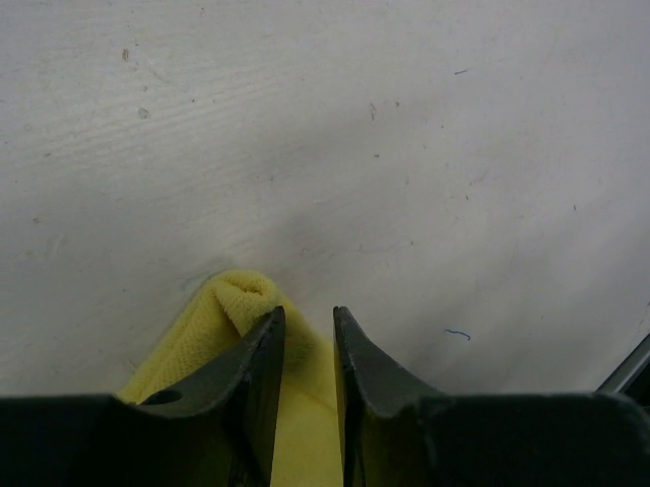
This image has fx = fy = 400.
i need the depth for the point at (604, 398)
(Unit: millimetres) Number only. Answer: 34
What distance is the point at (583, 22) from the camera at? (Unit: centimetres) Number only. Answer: 25.8
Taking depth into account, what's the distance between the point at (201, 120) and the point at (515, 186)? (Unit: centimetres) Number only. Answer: 18.7
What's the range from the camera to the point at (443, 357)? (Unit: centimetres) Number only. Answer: 22.4
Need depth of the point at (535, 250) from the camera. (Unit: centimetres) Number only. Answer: 25.9
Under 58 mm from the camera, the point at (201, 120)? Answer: no
